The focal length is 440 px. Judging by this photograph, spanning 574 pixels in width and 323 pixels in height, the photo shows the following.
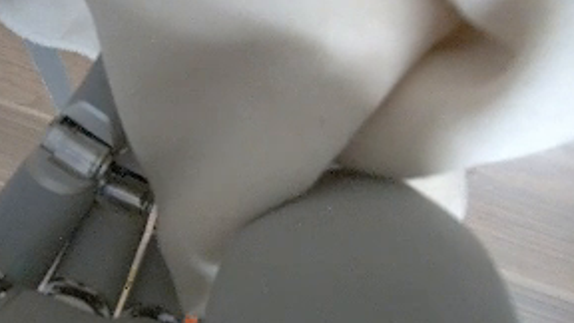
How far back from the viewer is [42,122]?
0.28 metres

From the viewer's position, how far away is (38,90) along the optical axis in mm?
251

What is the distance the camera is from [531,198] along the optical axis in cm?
22.1

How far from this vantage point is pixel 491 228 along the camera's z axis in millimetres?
252
